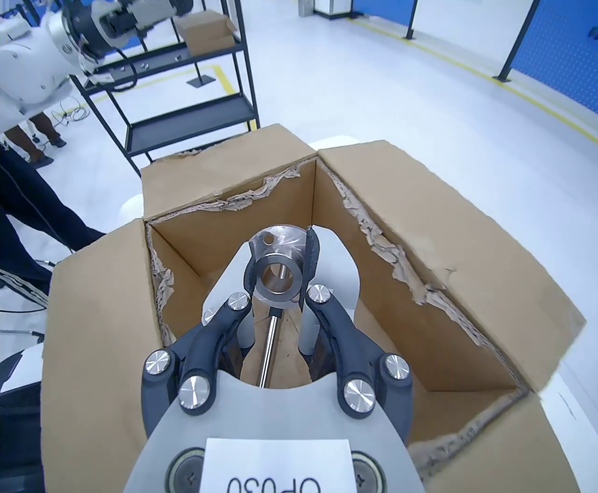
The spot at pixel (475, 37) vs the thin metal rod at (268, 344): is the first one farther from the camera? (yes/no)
Yes

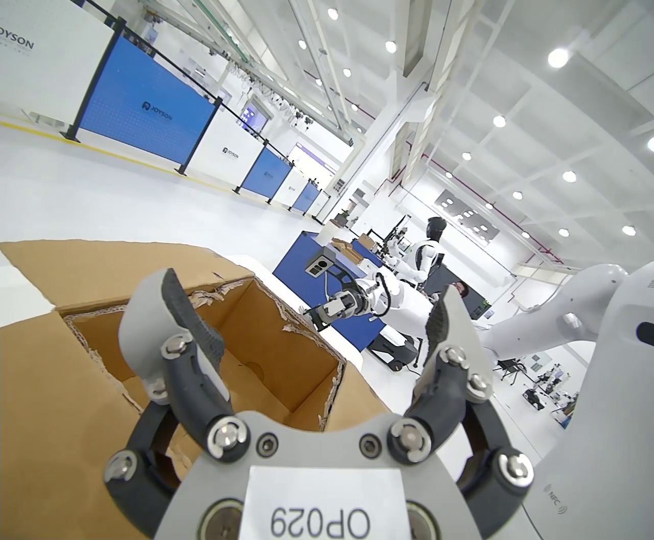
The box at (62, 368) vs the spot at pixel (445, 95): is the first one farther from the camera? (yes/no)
No

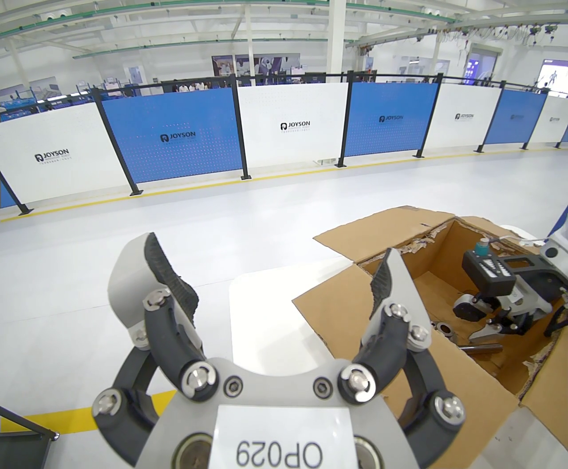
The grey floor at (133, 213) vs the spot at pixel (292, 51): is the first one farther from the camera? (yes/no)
No

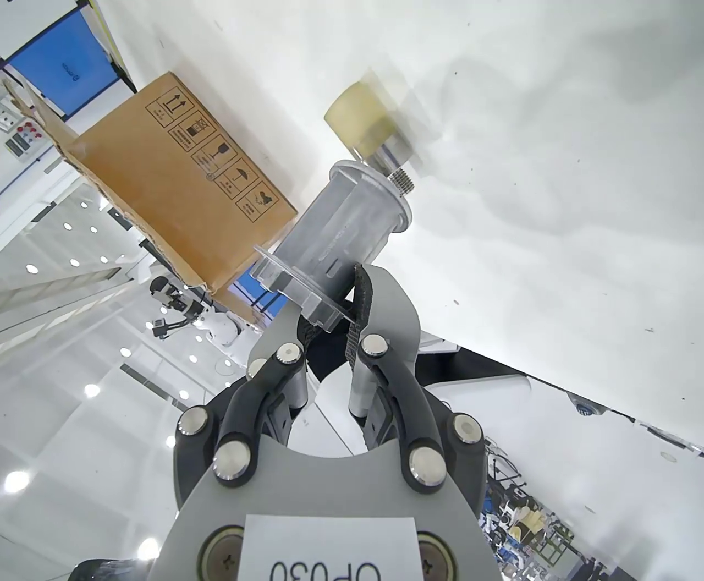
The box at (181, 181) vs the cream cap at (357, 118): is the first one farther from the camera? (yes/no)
Yes

